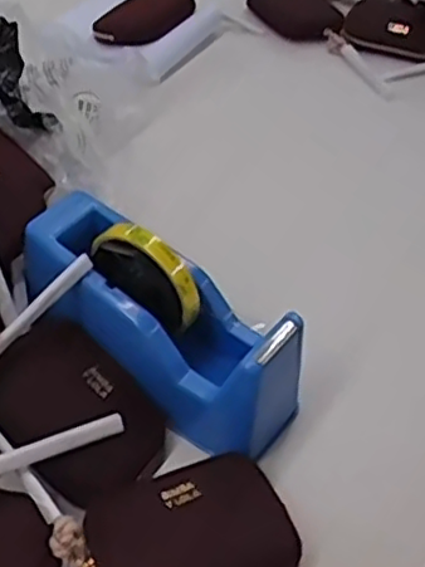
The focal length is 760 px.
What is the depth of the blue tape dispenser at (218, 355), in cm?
49.7
